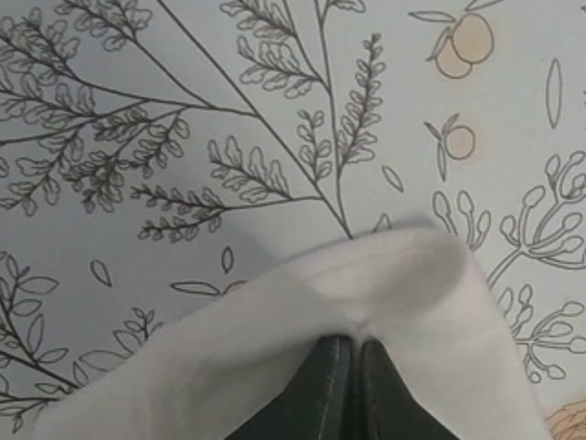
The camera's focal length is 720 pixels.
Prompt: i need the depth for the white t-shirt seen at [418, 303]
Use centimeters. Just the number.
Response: 14.9

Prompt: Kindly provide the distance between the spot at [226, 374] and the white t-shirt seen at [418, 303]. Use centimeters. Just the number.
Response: 4.2

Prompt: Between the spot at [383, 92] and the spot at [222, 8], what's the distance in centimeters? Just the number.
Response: 3.4

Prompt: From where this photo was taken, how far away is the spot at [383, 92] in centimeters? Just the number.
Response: 14.1

